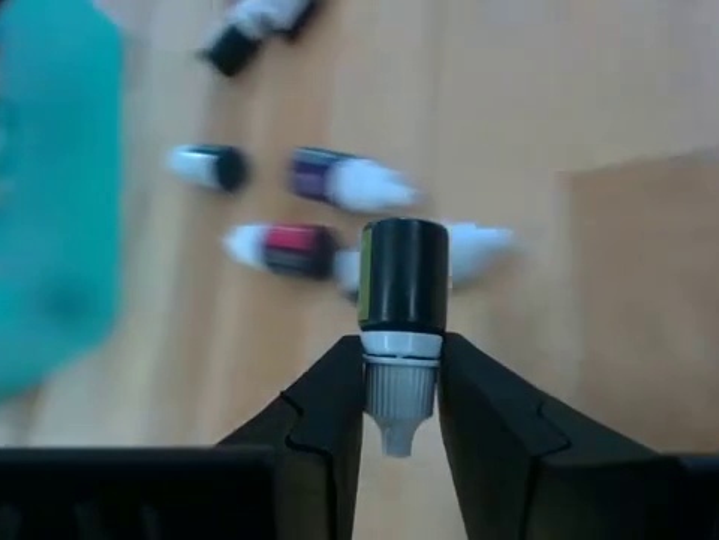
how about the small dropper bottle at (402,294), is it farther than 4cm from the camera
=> Yes
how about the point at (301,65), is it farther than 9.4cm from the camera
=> Yes
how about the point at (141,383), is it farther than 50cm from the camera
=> No
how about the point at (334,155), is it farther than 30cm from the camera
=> No
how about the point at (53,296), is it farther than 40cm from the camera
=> No
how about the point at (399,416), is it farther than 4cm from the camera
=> Yes
